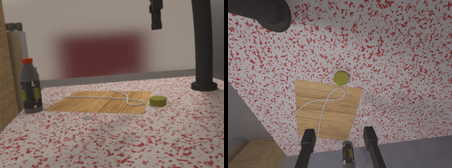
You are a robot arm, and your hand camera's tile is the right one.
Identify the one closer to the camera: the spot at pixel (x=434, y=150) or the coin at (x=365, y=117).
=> The coin at (x=365, y=117).
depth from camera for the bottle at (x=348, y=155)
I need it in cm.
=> 39.0 cm.
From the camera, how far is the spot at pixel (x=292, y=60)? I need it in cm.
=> 28.7 cm.
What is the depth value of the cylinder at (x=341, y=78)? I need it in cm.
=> 29.1 cm.
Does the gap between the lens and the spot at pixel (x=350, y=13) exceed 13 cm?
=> Yep.
